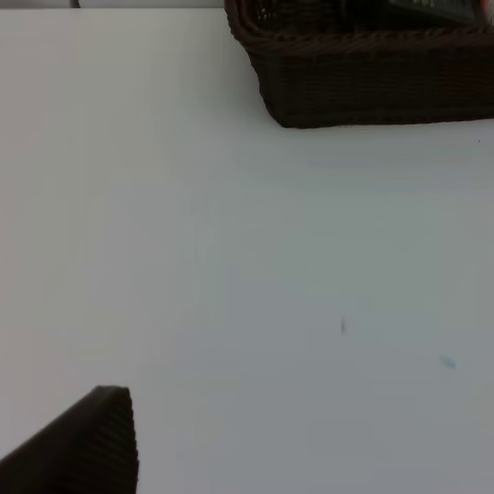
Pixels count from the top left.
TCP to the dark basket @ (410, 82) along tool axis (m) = 0.411
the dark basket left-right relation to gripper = right
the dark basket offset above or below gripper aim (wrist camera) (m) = 0.003 up
